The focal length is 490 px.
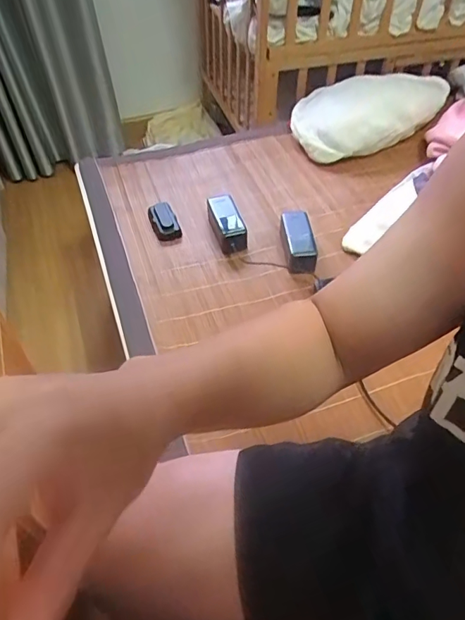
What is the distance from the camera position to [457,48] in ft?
4.402

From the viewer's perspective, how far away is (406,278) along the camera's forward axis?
0.348 m

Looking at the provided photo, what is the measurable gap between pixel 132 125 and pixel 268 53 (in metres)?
0.866

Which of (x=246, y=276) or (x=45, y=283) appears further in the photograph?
(x=45, y=283)

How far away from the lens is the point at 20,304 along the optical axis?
159.4cm

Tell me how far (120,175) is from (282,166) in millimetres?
369

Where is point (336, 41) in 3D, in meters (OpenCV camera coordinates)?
(0.260, -0.672, 1.225)

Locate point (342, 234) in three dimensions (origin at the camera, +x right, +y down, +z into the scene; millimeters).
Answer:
(227, -155, 1010)

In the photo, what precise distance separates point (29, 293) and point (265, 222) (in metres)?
0.940

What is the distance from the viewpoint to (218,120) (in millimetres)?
1800

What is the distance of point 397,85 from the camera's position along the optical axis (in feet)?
3.997

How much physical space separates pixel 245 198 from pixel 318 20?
48.8cm

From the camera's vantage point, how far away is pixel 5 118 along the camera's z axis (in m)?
1.762

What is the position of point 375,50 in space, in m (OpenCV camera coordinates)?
(0.372, -0.673, 1.271)

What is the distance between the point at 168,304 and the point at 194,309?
0.049 meters

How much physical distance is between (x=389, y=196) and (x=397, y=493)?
2.307 ft

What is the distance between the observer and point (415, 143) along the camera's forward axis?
116.1cm

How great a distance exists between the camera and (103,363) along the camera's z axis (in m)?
1.760

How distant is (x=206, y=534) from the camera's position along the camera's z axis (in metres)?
0.515

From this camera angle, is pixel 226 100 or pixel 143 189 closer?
pixel 143 189

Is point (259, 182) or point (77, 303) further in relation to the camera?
point (77, 303)

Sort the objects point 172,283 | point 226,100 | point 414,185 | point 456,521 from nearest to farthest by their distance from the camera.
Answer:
point 456,521 < point 172,283 < point 414,185 < point 226,100

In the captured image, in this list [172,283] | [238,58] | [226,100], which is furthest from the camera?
[226,100]
